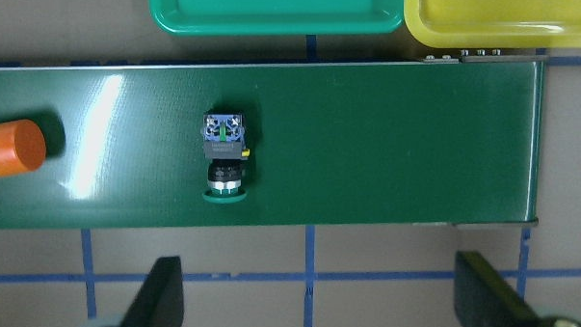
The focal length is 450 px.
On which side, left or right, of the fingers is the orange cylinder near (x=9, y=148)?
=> Left, no doubt.
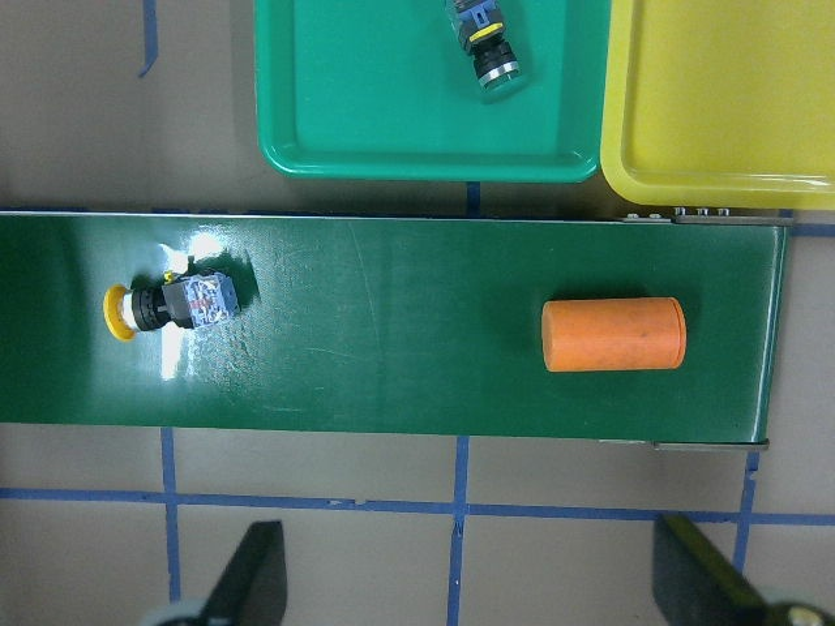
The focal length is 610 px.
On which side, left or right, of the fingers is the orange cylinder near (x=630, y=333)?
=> Right, no doubt.
